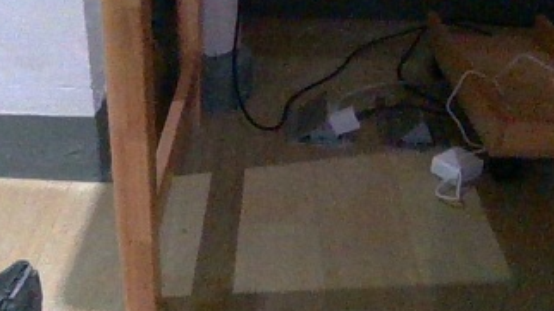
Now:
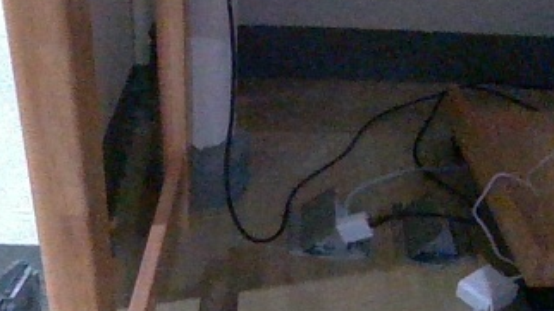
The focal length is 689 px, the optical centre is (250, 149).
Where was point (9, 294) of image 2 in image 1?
on the gripper
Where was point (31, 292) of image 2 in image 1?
on the gripper
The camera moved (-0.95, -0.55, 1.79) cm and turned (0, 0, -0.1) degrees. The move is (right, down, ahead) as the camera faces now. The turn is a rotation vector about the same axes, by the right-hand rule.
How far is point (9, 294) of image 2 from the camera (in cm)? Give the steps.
In image 1: it moves with the camera, so can't triangulate
Depth by eye ~ 9.0 cm
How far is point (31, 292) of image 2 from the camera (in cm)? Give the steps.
In image 1: it moves with the camera, so can't triangulate
Depth by eye ~ 9.9 cm
